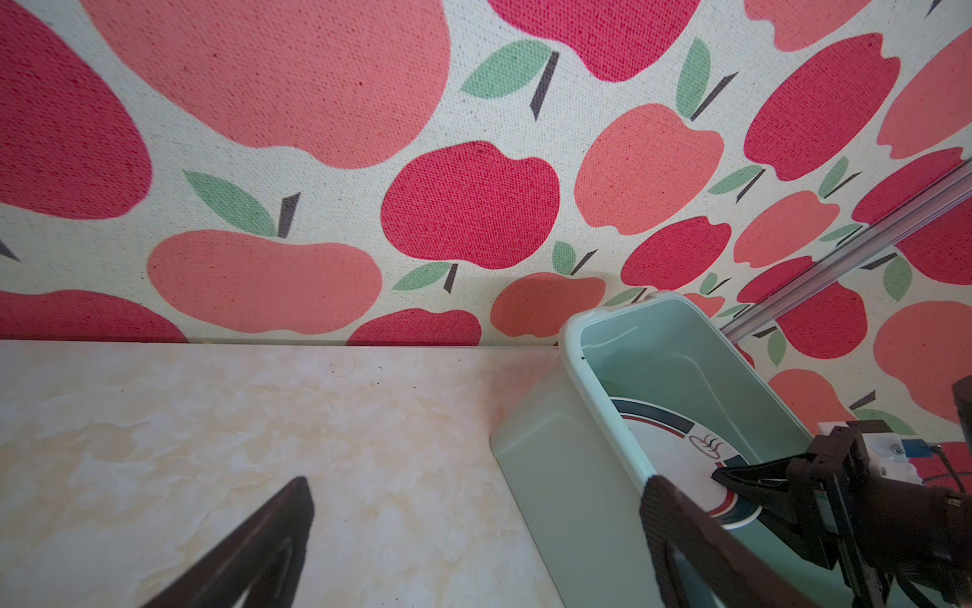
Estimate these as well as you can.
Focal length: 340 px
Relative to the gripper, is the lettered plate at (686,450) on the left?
no
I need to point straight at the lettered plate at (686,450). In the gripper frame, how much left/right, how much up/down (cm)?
right by 20.9, down by 18.9
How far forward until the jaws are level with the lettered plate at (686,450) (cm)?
17.3
